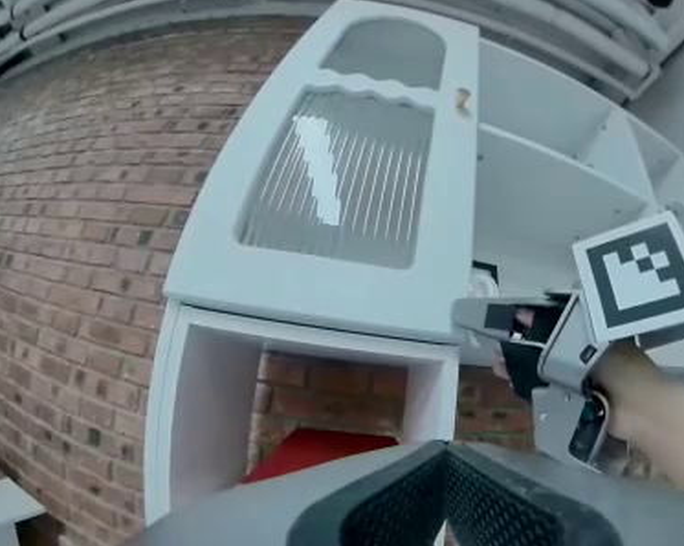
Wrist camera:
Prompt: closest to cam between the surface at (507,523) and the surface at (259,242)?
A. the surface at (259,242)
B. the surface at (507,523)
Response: B. the surface at (507,523)

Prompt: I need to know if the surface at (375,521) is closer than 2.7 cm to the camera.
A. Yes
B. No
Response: B. No

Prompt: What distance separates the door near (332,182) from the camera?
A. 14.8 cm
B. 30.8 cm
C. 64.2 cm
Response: B. 30.8 cm

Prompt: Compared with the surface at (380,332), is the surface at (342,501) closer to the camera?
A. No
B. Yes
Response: B. Yes

